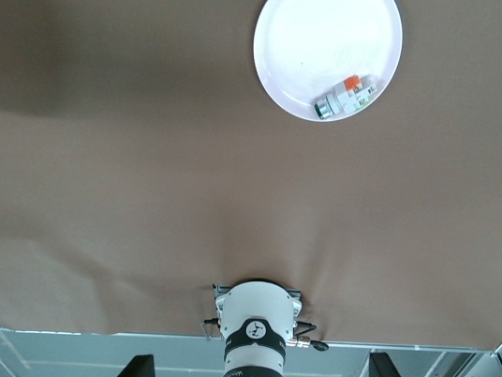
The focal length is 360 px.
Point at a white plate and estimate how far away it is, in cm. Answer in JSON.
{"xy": [314, 44], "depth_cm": 46.0}
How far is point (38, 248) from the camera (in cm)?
70.3
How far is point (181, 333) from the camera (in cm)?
89.7
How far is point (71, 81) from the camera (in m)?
0.492
